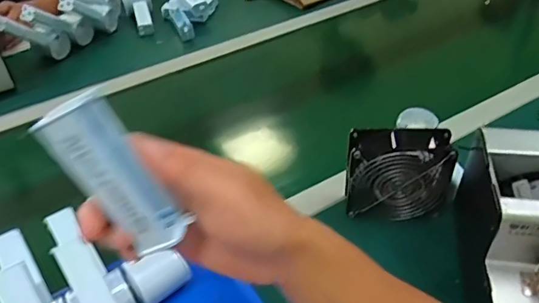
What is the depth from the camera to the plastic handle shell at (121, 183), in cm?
28.0
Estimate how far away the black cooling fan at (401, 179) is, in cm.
57.8
